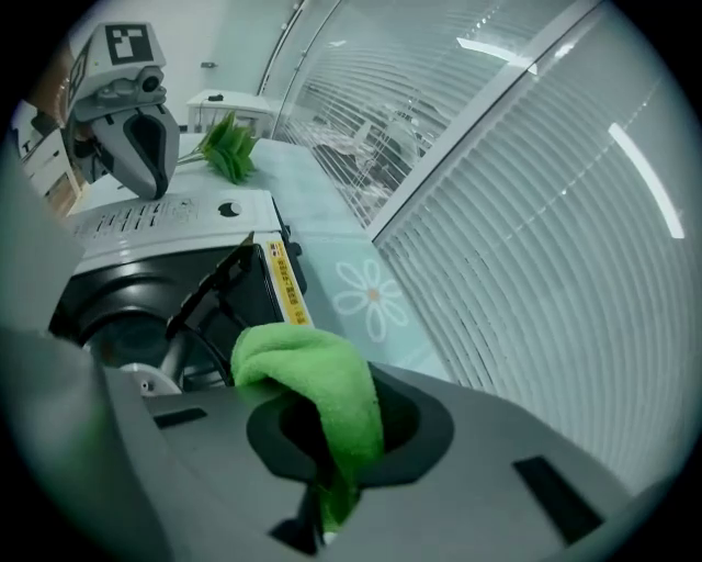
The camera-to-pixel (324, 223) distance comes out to 0.320 meters.
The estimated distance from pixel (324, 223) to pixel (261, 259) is 0.220 meters.
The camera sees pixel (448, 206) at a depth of 0.260 meters.
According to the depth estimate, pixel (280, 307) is 0.114 meters from the camera.
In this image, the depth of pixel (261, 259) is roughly 0.124 meters.
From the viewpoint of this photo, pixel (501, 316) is 0.217 meters away.
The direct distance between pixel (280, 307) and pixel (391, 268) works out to 0.302 meters.
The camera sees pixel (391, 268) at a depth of 0.378 meters.
